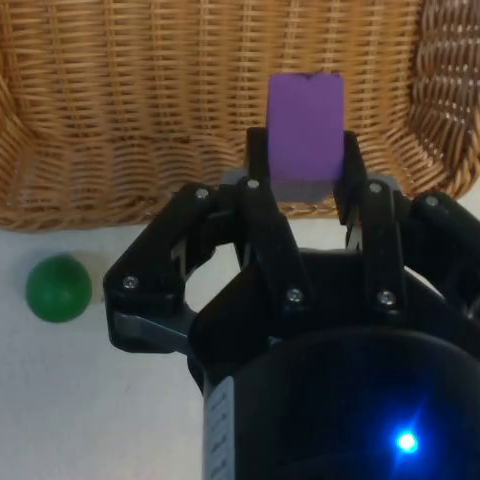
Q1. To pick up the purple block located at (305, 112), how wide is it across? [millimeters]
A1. Best guess: 26 mm.

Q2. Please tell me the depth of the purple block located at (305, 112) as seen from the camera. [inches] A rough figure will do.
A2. 8 in or so.

